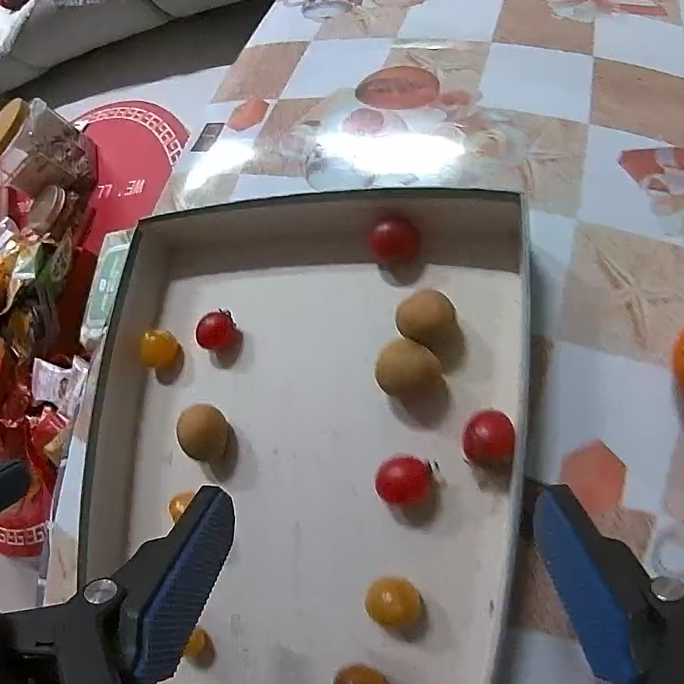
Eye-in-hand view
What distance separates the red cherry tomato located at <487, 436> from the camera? It's about 185 mm away.
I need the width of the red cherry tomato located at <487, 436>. It's about 21 mm across.
